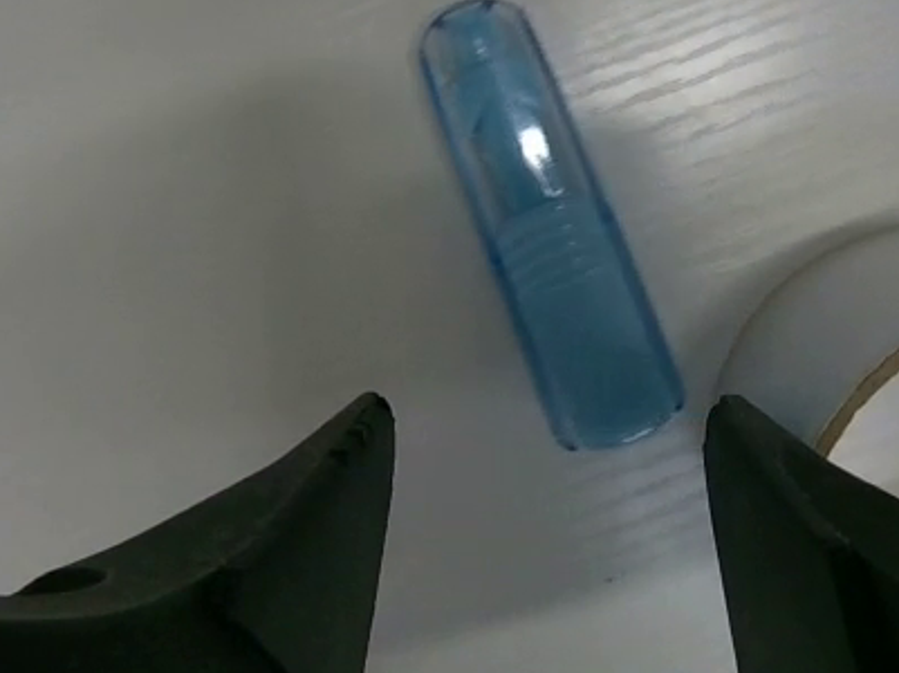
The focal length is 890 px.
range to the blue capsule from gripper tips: 1.2 inches
